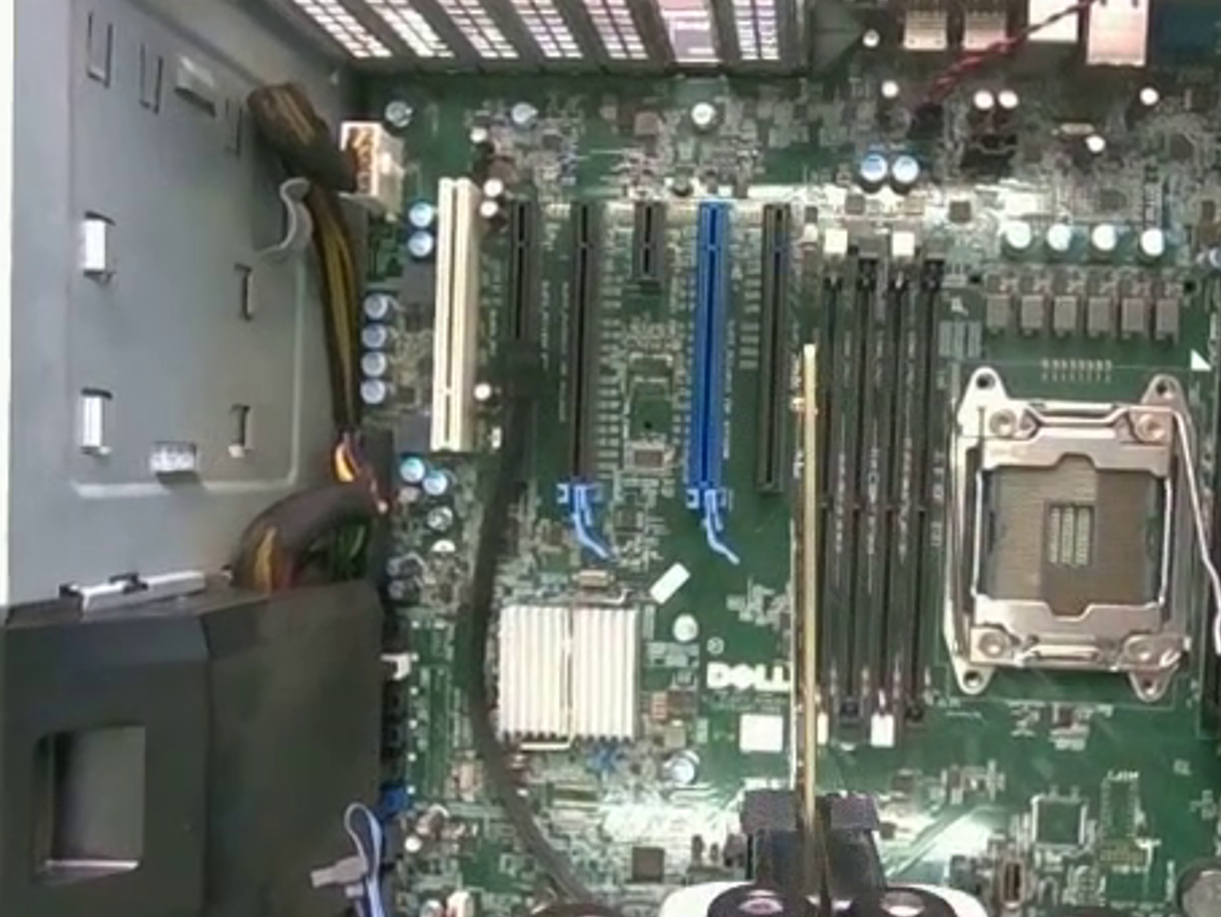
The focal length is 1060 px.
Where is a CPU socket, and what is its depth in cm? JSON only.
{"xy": [1069, 528], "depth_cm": 33.3}
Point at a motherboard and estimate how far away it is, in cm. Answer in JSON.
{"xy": [945, 474], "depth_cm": 33.6}
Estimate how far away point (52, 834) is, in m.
0.22
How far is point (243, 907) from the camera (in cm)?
25.2
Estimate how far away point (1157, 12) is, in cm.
31.2
